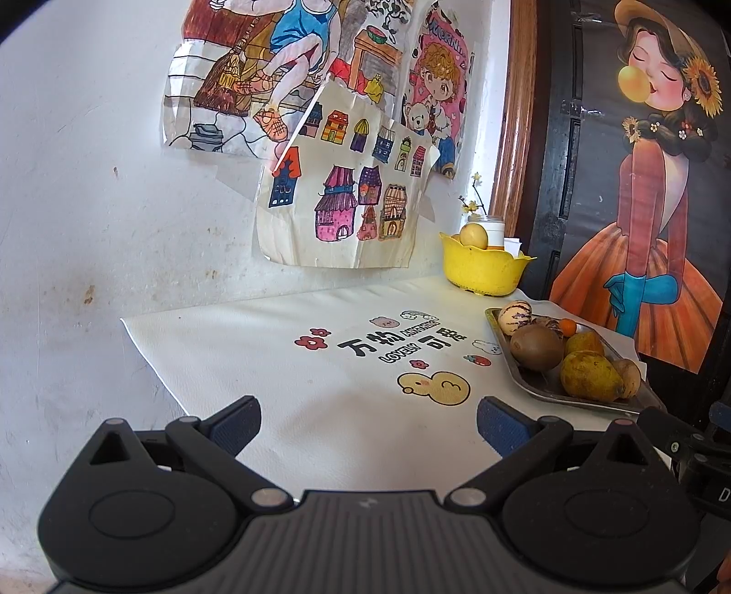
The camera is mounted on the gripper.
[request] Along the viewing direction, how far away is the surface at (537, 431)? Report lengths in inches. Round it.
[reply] 4 inches
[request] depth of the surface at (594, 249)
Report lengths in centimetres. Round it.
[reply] 81 centimetres
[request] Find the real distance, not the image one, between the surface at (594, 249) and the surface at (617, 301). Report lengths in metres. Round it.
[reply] 0.17 metres
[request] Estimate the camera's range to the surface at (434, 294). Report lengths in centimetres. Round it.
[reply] 61 centimetres
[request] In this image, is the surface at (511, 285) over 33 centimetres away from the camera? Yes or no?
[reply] yes
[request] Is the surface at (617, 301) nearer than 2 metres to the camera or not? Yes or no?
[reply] yes
